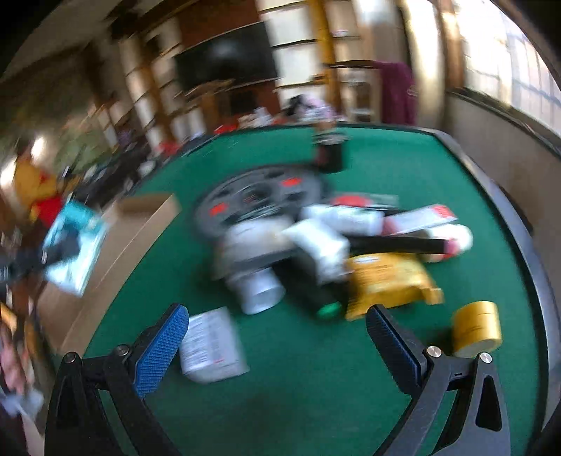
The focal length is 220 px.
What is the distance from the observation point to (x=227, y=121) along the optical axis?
1.218 m

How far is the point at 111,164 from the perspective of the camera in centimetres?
129.1

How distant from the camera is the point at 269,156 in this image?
43.7cm

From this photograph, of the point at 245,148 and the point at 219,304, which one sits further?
the point at 245,148

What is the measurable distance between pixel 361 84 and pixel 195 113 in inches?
86.21

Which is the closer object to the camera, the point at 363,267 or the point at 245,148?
the point at 363,267

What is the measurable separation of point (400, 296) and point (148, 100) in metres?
3.413

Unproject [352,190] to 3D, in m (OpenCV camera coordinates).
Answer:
(0.108, -0.074, 0.289)

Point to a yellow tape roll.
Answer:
(477, 326)

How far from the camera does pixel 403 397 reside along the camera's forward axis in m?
0.102

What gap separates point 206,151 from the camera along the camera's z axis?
22.88 inches

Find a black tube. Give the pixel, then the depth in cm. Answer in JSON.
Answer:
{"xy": [396, 244], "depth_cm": 16.7}

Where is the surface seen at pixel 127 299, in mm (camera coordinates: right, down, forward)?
(-186, 71, 215)

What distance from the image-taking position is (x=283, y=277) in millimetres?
203

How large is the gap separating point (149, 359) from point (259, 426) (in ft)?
0.333

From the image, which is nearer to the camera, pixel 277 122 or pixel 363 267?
pixel 363 267

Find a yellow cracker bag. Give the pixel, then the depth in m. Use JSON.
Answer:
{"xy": [389, 284], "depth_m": 0.141}

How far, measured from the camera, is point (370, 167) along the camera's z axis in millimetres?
335

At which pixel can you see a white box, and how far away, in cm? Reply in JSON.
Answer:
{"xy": [210, 346], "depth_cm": 13.5}

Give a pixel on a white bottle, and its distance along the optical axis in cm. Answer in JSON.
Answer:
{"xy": [258, 291], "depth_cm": 16.8}

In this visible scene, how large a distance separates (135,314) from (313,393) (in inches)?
8.00

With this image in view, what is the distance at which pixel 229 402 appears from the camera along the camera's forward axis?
125 mm
